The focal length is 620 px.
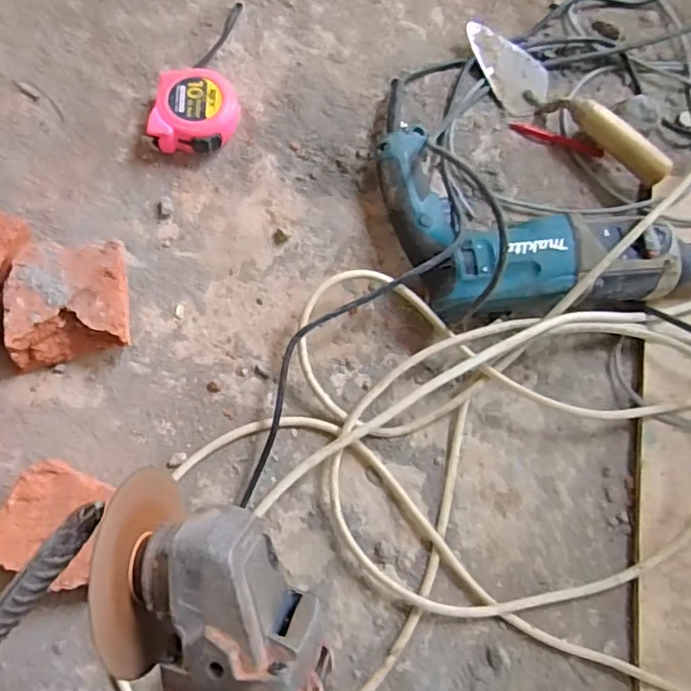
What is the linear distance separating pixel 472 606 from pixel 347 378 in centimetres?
24.0

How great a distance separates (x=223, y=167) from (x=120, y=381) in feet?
0.807

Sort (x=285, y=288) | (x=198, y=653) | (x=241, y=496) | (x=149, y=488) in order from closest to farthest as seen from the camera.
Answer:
(x=198, y=653) → (x=149, y=488) → (x=241, y=496) → (x=285, y=288)

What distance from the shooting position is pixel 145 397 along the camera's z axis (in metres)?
0.578

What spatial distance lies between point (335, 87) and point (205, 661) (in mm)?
599

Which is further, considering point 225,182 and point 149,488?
point 225,182

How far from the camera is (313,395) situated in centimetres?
61.1

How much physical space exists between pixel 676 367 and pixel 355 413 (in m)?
0.340

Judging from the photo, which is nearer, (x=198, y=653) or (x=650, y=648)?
(x=198, y=653)

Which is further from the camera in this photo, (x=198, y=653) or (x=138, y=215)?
(x=138, y=215)

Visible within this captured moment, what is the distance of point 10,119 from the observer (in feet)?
1.936

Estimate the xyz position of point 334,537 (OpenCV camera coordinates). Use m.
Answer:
(-0.012, 0.179, 0.589)

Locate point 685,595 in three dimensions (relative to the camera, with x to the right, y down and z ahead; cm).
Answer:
(31.5, 23.3, 62.8)

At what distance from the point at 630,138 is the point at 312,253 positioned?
0.349 metres

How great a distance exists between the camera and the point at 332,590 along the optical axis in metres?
0.573

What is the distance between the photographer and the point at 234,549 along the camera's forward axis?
26.6 cm

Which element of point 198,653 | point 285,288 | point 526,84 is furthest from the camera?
point 526,84

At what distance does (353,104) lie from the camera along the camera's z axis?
0.683m

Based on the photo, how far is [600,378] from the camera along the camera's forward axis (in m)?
0.681

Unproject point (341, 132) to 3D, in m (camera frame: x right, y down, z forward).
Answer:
(-0.006, -0.234, 0.673)

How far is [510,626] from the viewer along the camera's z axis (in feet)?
1.995

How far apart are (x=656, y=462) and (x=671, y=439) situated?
0.030m

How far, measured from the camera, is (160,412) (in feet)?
1.891
